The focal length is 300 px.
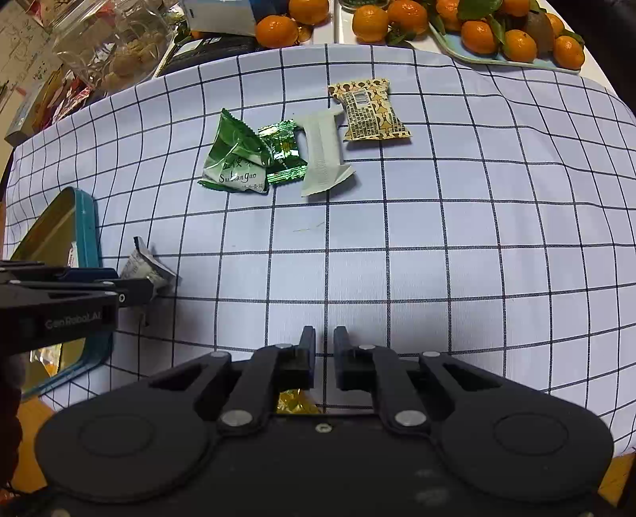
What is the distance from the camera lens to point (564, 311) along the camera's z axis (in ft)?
0.543

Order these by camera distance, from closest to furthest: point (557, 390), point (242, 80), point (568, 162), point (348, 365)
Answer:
1. point (348, 365)
2. point (557, 390)
3. point (568, 162)
4. point (242, 80)

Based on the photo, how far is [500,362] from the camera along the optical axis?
0.553 ft

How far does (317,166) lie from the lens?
0.197m

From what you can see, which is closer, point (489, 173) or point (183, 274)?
point (489, 173)

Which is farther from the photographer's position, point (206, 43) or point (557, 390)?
point (206, 43)

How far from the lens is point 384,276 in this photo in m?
0.196

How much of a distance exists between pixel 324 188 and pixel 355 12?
0.203 m

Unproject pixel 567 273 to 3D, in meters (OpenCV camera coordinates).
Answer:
(0.184, 0.008, 0.170)

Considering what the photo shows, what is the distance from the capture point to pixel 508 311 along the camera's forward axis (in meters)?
0.175

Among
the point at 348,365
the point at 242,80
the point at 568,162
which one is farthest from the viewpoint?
the point at 242,80

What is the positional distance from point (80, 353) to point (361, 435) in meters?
0.265

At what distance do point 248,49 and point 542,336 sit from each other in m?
0.367

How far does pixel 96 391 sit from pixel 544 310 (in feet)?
1.323

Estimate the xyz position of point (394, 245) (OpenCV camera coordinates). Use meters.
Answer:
(0.047, -0.011, 0.199)

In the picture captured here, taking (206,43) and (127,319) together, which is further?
(206,43)

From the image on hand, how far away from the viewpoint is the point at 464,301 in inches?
7.19

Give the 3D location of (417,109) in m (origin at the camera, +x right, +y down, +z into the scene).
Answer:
(0.078, -0.129, 0.220)

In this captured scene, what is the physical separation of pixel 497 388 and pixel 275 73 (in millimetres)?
283

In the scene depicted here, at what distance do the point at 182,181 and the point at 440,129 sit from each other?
23.0 cm

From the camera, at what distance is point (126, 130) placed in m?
0.258

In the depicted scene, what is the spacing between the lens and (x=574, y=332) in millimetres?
160

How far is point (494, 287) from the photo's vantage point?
0.181 meters
